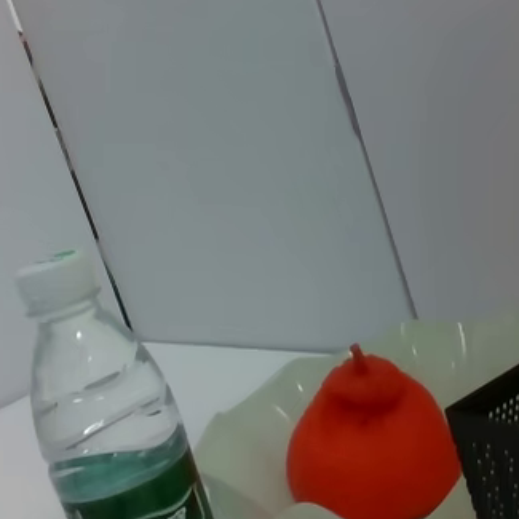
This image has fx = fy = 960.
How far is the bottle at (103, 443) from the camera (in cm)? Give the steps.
Real size ≈ 5.9 cm
Edge pixels: (45, 463), (181, 417)
Size in the image = √((181 − 45)² + (463 − 417)²) = 144 px
Depth = focal length × real size ÷ size in the image = 960 × 5.9 ÷ 144 = 39.3 cm
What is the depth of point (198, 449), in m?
0.48
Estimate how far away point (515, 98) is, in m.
0.55
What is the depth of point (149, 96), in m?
0.82
